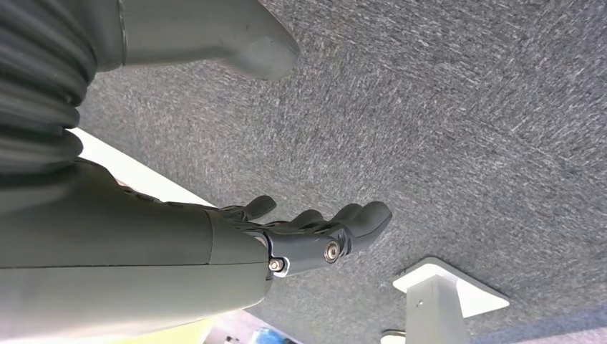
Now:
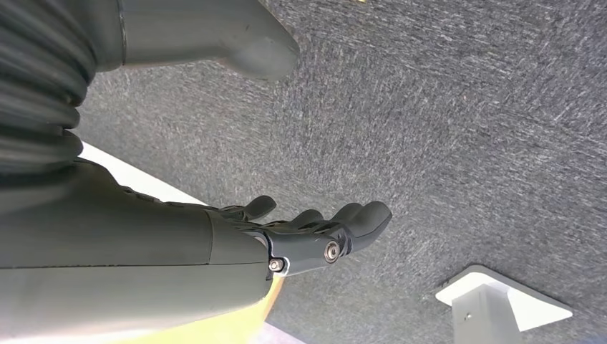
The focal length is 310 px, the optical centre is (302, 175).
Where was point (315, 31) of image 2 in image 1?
[298, 20]
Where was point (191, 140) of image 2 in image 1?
[162, 117]
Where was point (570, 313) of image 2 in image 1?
[507, 303]
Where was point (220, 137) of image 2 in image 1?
[193, 116]
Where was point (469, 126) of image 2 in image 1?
[436, 129]
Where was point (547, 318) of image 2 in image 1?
[488, 307]
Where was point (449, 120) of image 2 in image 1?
[419, 122]
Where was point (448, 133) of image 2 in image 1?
[417, 134]
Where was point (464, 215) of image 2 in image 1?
[425, 211]
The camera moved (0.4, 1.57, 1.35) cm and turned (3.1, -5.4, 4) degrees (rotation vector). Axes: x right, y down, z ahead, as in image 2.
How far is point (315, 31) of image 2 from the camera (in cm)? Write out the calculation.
In image 1: (298, 20)
Lens distortion: small
Corrected for the turn = (298, 20) rotated by (-3.1, 5.4, -4) degrees = (317, 40)
Parallax in y = 40 − 31 = 9 px, too small to triangulate
Estimated depth ≈ 70.9 cm
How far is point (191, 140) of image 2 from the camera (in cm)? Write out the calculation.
In image 1: (162, 117)
Lens distortion: small
Corrected for the turn = (162, 117) rotated by (-3.1, 5.4, -4) degrees = (194, 144)
Parallax in y = 144 − 140 = 4 px, too small to triangulate
Estimated depth ≈ 121.1 cm
